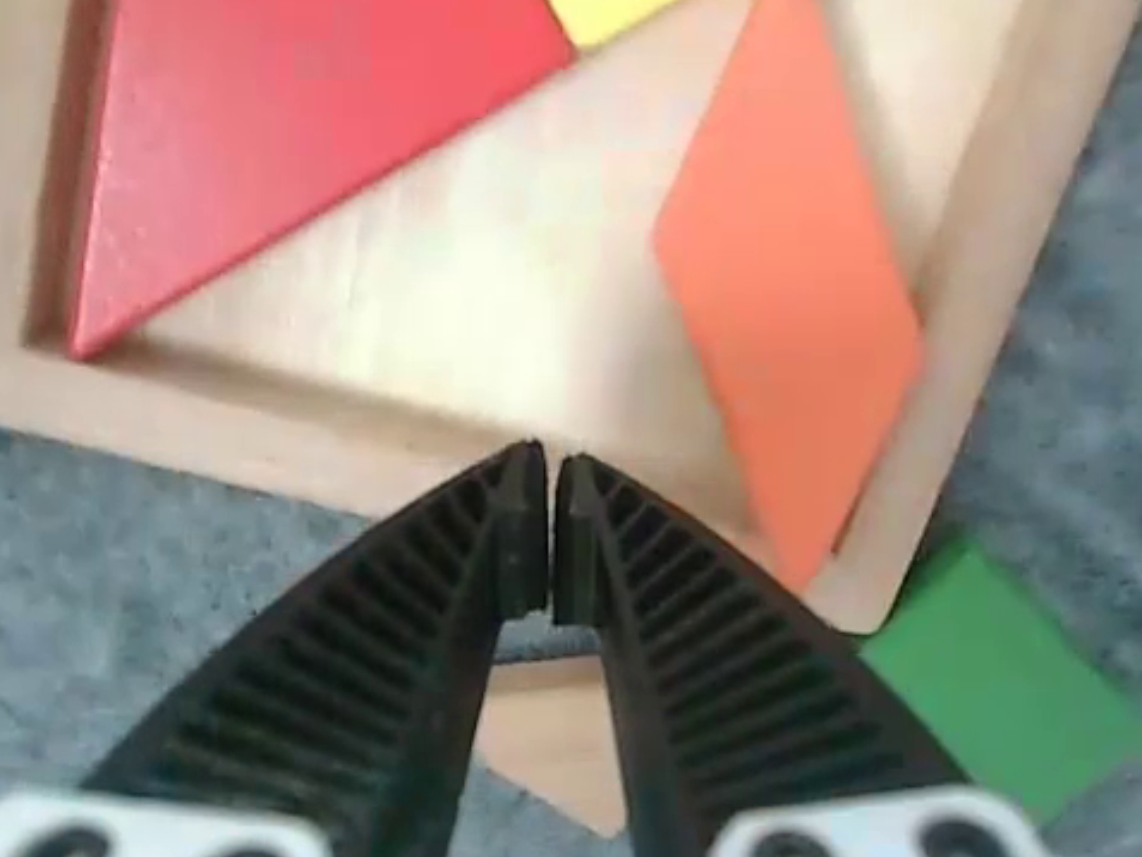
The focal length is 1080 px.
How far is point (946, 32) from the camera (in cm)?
12.5
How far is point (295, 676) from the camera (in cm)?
8.6
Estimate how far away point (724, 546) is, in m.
0.104
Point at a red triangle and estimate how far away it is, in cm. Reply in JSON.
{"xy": [293, 1], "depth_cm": 11.8}
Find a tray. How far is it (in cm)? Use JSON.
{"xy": [29, 384], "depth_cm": 12.6}
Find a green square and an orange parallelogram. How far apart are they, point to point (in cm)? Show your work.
Green square: at (1001, 676), depth ≈ 14.0 cm
Orange parallelogram: at (793, 274), depth ≈ 12.7 cm
Gap across the image ≈ 5.9 cm
Depth gap = 14.0 - 12.7 = 1.3 cm
Distance = √(gap across the image² + depth gap²) = √(5.9² + 1.3²) = 6.0 cm
